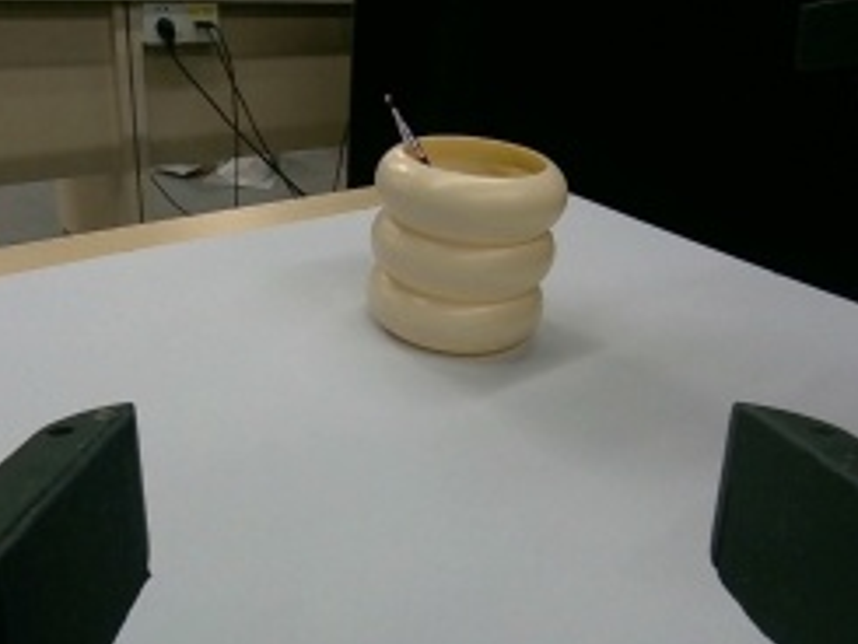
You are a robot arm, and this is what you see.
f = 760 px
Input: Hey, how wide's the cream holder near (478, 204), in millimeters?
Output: 97
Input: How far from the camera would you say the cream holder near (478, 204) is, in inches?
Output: 14.6
